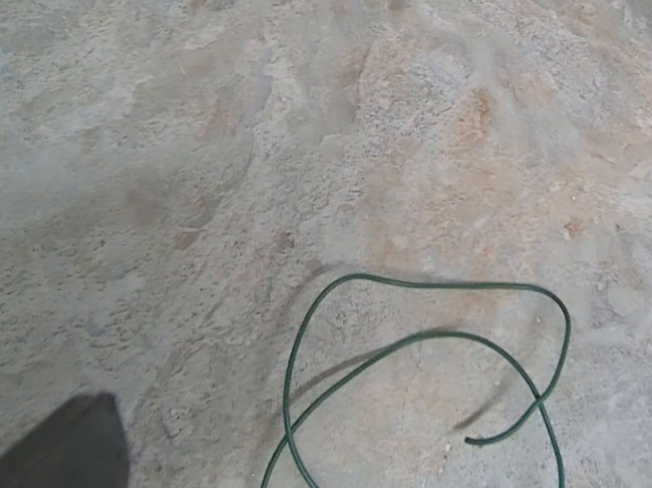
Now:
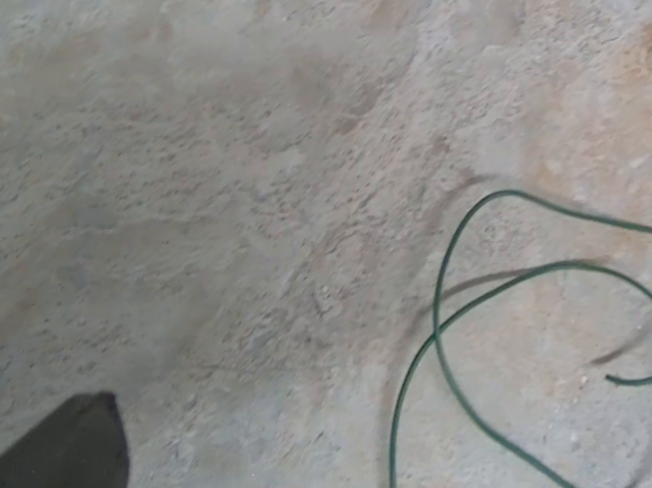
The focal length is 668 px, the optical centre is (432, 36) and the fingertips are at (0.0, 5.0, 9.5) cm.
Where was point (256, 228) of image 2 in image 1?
[96, 363]
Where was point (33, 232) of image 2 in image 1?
out of view
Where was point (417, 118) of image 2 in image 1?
[258, 219]
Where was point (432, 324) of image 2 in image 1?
[284, 424]
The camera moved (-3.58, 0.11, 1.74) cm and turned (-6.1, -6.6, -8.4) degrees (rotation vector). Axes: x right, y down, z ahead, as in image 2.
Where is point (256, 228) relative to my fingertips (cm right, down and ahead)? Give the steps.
In image 1: (96, 363)
Lens distortion: small
Without the rotation = (96, 363) rotated by (6.1, 6.6, 8.4) degrees = (164, 224)
Parallax in x = 164 - 256 = -92 px
Pixels from centre = 164 - 432 = -268 px
Depth = (focal length * move right - pixels from centre * move ahead) / parallax = (668 * (-3.58) - (-268) * 1.74) / (-92) = (-2391.44 - (-466.32)) / (-92) = -1925.12 / (-92) = 20.9 cm
Right of the camera: about -5.5 cm
Down from the camera: about 5.6 cm
Offset = (right, down, depth) - fingertips = (-5.5, 5.6, 20.9) - (0.0, 5.0, 9.5) = (-5.5, 0.6, 11.4) cm
If I closed now, would that point be between the fingertips? no
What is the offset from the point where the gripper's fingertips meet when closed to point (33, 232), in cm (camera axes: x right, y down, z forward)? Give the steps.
In image 1: out of view, so can't triangulate
Depth by eye: about 19.4 cm
Right of the camera: about -11.5 cm
Down from the camera: about 5.3 cm
Offset = (right, down, depth) - fingertips = (-11.5, 5.3, 19.4) - (0.0, 5.0, 9.5) = (-11.5, 0.3, 9.9) cm
If I closed now, would that point be between the fingertips? no
